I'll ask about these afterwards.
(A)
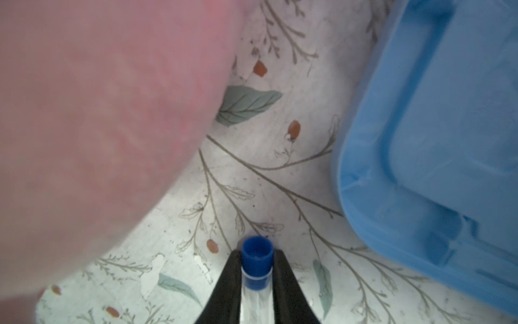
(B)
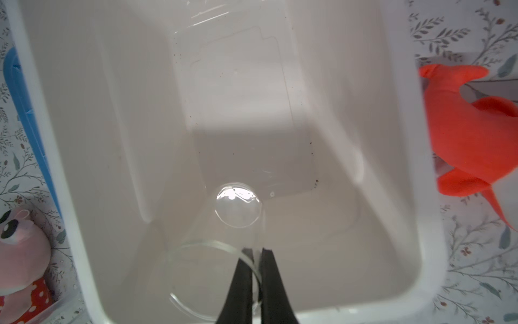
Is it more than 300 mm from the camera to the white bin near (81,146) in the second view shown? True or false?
false

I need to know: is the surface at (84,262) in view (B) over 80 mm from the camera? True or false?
true

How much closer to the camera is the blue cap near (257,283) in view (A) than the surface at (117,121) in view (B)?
78 mm

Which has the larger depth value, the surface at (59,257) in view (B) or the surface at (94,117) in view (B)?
the surface at (59,257) in view (B)

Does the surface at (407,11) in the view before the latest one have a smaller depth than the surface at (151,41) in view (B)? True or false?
true

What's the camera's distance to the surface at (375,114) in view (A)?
76 mm

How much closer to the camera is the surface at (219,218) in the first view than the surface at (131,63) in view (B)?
102 mm

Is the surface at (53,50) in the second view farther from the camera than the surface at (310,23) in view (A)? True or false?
true

